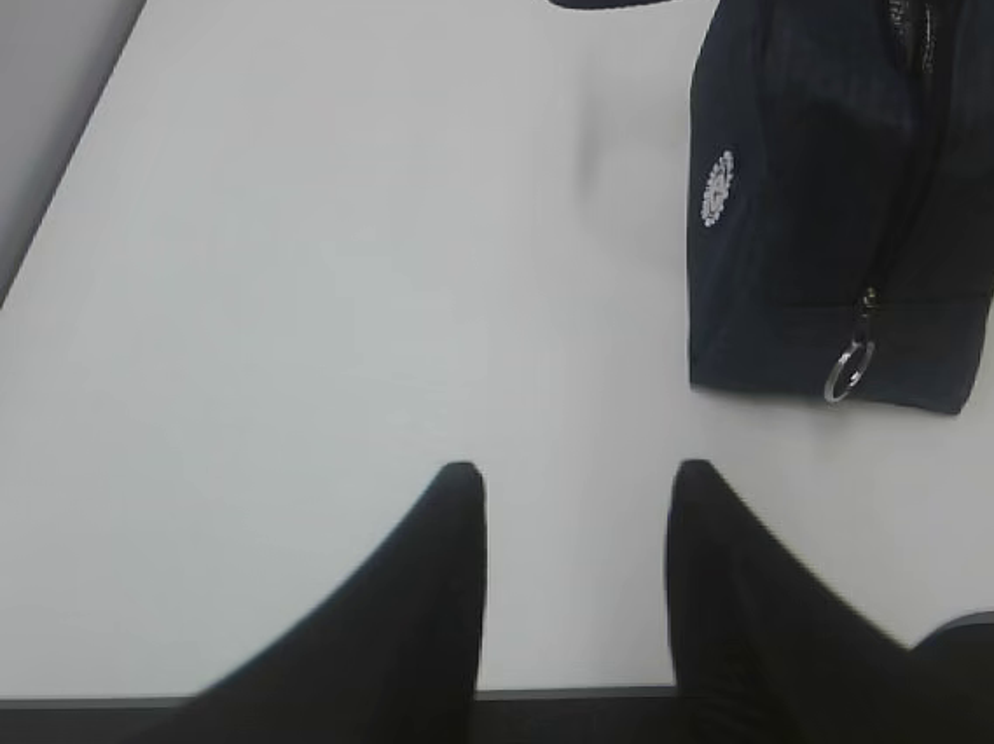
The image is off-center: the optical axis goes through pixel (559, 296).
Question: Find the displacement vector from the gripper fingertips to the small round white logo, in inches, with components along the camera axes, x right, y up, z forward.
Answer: 2.8, 3.5, 11.0

